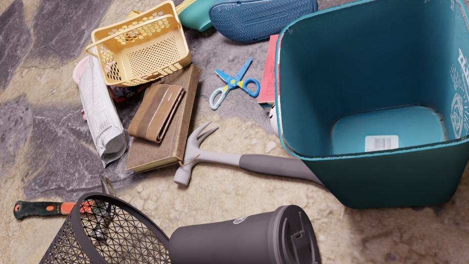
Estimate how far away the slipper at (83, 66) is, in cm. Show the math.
Opposite edges: (73, 79), (115, 61)
Actual size parallel to the image plane: about 11.5 cm
Apparent size = sqrt((115 - 73)^2 + (79 - 61)^2) = 46 px
Focal length: about 460 px
Distance from the camera = focal length * actual size / apparent size = 460 * 11.5 / 46 = 115.0 cm
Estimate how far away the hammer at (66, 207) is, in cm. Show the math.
Opposite edges: (15, 202), (107, 225)
Actual size parallel to the image plane: about 21.0 cm
Apparent size = sqrt((107 - 15)^2 + (225 - 202)^2) = 95 px
Distance from the camera = focal length * actual size / apparent size = 460 * 21.0 / 95 = 101.7 cm
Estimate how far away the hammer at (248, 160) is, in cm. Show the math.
Opposite edges: (173, 181), (321, 182)
Actual size parallel to the image plane: about 24.6 cm
Apparent size = sqrt((321 - 173)^2 + (182 - 181)^2) = 148 px
Distance from the camera = focal length * actual size / apparent size = 460 * 24.6 / 148 = 76.5 cm
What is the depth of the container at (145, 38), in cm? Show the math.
Opposite edges: (86, 52), (177, 14)
Actual size parallel to the image plane: about 19.8 cm
Apparent size = sqrt((177 - 86)^2 + (52 - 14)^2) = 99 px
Distance from the camera = focal length * actual size / apparent size = 460 * 19.8 / 99 = 92.0 cm
